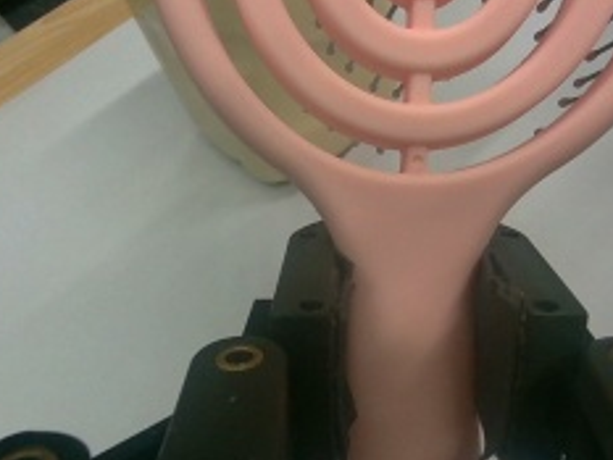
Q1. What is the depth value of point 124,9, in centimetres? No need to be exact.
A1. 41 centimetres

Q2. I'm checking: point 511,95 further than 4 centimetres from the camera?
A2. yes

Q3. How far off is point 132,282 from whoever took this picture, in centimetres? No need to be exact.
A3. 25 centimetres

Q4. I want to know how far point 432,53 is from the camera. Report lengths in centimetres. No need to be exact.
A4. 7 centimetres

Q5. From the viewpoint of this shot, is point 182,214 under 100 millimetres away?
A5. no

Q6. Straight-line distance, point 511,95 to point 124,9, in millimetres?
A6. 395 millimetres

